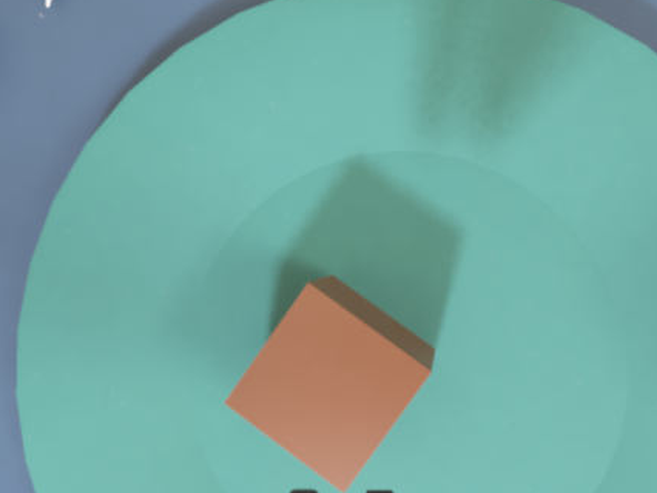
Prompt: need distance the plate at pixel (481, 236) to the cube at pixel (332, 379)
(A) 0.147 metres
(B) 0.073 metres
(C) 0.036 metres
(D) 0.295 metres
Response: B

Prompt: need distance the point at (463, 96) to the point at (336, 308)
(A) 0.084 metres
(B) 0.148 metres
(C) 0.260 metres
Response: A

Prompt: need distance the point at (202, 122) to the point at (509, 83)
(A) 0.191 metres
(B) 0.359 metres
(C) 0.102 metres
(D) 0.674 metres
Response: C

Prompt: need distance the point at (642, 65) to the point at (16, 43)
(A) 0.217 metres
(B) 0.400 metres
(C) 0.118 metres
Response: A

